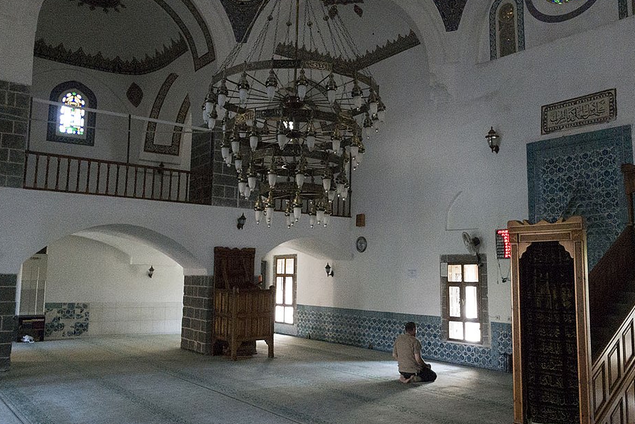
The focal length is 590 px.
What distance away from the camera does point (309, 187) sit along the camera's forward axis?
6051 mm

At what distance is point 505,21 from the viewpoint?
7.82 metres

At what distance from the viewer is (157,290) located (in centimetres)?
1192

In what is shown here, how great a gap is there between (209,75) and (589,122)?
17.5 feet

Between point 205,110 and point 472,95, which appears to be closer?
point 205,110

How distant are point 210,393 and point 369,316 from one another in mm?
4171

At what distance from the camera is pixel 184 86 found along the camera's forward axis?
1080cm

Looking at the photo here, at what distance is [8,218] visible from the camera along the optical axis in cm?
687

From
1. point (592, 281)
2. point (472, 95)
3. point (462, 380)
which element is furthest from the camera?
point (472, 95)

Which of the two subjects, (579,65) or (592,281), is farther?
(579,65)

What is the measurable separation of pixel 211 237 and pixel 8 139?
2901 millimetres

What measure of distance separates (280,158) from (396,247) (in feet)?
13.1

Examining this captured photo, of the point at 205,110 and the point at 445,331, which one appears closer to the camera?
the point at 205,110

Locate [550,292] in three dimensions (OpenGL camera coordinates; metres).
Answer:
(1.71, -0.59, -4.34)

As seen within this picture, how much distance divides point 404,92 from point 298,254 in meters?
3.80

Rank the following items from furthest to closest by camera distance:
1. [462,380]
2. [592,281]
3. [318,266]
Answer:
[318,266]
[462,380]
[592,281]

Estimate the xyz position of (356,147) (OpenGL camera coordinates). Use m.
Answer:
(0.36, 0.60, -5.46)

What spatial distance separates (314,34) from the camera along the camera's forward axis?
31.4 feet

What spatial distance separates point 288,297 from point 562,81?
6613 mm

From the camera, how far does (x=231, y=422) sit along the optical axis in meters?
4.74

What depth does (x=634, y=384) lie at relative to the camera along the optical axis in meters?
4.31

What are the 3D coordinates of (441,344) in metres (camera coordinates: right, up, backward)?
(1.73, -1.85, -8.28)

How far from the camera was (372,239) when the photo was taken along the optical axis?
9.66m
